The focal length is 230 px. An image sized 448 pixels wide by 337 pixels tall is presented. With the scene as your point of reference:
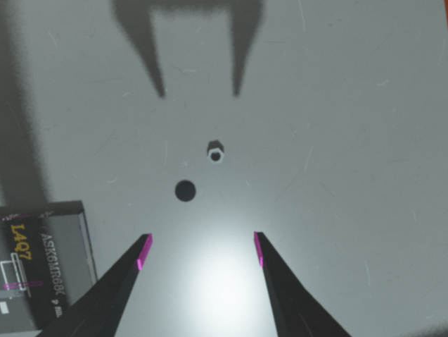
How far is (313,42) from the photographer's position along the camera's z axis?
0.231 metres

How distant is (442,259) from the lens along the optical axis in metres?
0.284

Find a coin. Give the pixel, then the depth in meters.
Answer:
(185, 191), 0.252 meters

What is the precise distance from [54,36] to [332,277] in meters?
0.403

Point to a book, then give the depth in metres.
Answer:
(42,267), 0.251 metres

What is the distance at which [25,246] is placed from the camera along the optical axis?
0.805ft

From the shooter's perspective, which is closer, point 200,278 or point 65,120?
point 65,120

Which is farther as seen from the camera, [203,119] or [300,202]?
[300,202]

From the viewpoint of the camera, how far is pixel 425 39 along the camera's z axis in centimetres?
23.4

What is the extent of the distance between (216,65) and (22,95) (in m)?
0.197

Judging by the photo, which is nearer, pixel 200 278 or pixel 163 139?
pixel 163 139

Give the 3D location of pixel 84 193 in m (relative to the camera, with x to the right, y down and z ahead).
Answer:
(-0.153, 0.027, 0.250)

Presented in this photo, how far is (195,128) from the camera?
0.242 m

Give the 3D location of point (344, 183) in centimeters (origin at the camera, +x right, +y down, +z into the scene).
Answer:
(13.7, 1.7, 26.0)

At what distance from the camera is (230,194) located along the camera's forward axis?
25.7cm

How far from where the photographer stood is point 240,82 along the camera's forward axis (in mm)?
235

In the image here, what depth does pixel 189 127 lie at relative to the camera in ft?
0.792

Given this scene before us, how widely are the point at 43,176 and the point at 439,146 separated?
43.7cm

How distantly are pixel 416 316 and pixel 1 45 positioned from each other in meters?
0.566

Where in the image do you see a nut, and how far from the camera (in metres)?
[217,161], 0.241 metres
